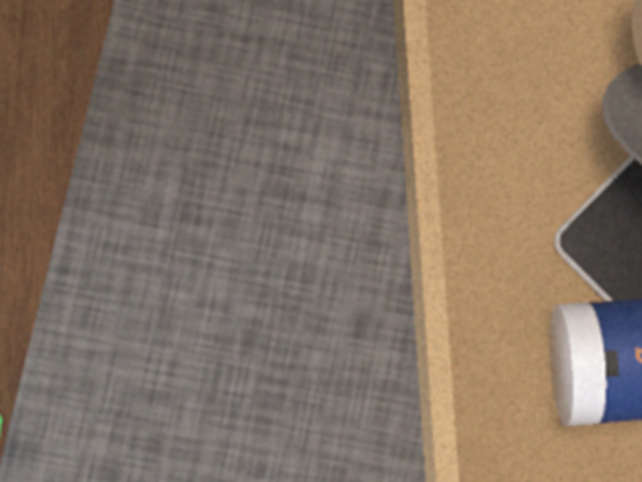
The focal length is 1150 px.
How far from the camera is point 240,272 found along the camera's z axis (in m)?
0.595

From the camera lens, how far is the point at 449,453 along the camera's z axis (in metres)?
0.508

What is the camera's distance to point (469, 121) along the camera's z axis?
1.967 feet

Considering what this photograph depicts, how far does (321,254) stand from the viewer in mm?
596

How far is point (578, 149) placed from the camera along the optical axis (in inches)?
23.49
